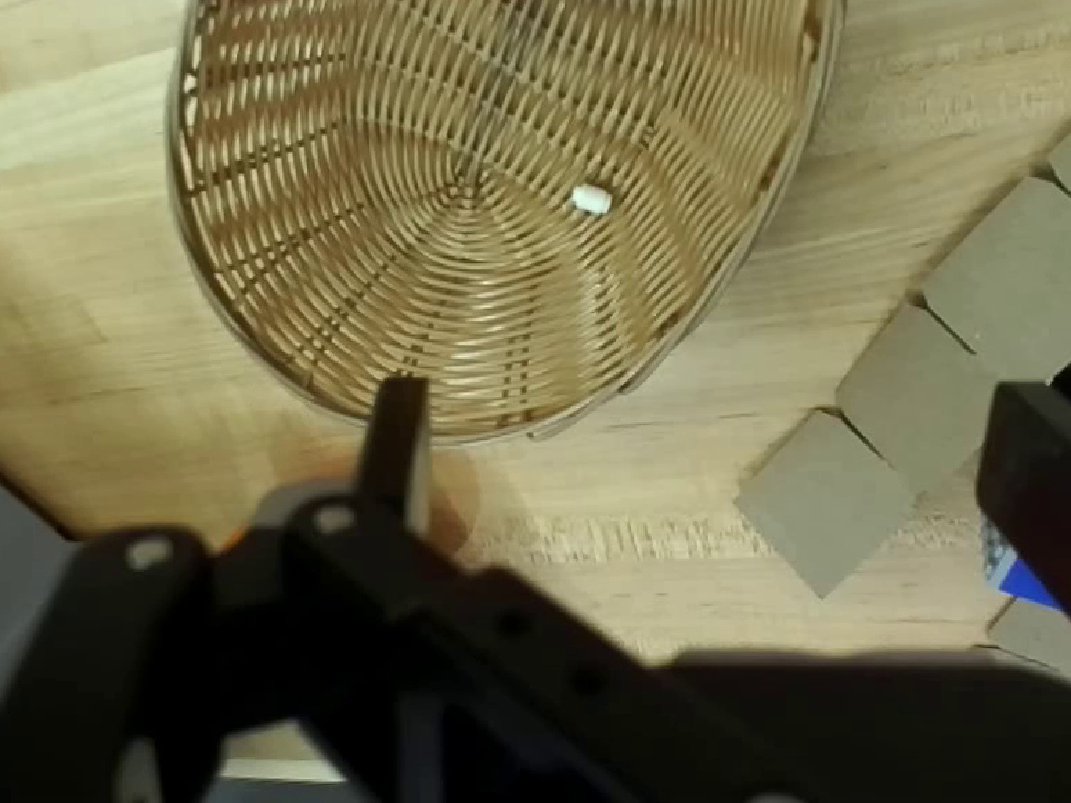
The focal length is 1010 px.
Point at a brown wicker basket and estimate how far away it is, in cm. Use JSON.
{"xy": [400, 105], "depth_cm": 32.2}
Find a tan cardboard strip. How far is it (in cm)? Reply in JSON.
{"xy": [825, 500], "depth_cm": 34.5}
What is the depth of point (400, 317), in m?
0.344
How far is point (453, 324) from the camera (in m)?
0.343
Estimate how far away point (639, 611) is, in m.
0.422
